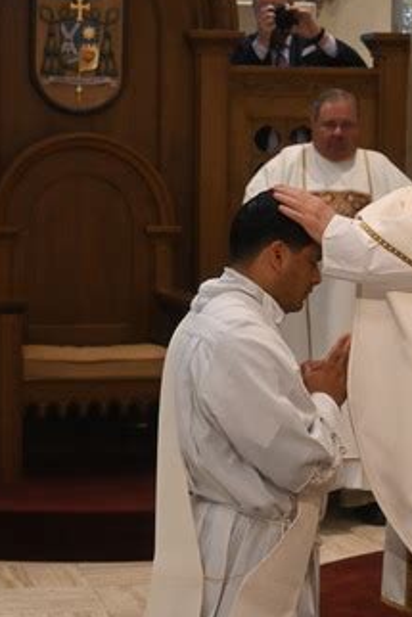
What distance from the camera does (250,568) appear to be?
13.2 ft

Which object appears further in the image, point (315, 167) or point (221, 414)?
point (315, 167)

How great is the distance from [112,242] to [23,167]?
1.55ft

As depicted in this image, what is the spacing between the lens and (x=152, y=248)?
811 centimetres

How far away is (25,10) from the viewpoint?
8.11 metres

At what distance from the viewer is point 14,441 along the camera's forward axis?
24.7 feet

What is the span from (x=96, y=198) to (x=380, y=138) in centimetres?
119

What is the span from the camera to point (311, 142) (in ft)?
25.6

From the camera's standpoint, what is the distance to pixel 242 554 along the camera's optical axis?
4.02m

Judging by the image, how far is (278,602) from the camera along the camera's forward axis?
400 cm

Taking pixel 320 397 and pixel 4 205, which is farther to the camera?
pixel 4 205

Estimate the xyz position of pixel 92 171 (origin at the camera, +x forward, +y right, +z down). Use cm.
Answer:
(808, -45, -55)

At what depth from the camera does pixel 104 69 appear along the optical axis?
8.16 m

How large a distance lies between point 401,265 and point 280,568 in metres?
0.70

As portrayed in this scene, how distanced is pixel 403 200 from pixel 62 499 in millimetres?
3057

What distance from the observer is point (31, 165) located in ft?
26.2

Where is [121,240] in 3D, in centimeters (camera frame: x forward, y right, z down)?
(813, -34, -27)

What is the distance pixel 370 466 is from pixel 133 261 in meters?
3.93

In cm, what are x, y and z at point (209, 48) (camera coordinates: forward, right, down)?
(815, 2, -105)

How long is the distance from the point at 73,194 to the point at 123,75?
0.54 m

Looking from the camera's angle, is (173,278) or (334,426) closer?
(334,426)
